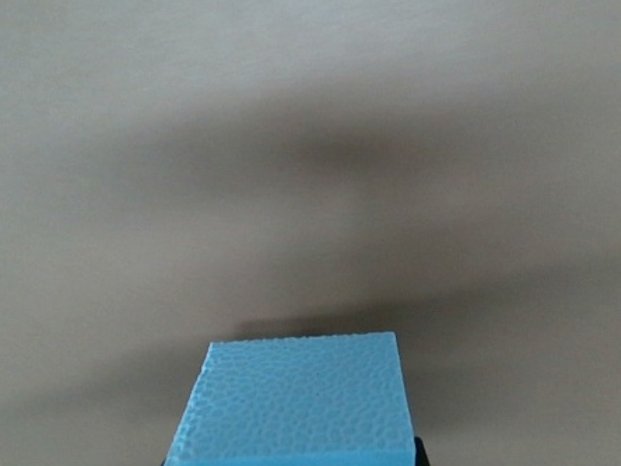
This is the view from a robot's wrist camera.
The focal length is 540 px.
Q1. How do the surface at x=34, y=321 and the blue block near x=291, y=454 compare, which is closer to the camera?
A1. The blue block near x=291, y=454

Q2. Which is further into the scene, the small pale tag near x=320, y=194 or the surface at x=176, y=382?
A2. Small pale tag not visible

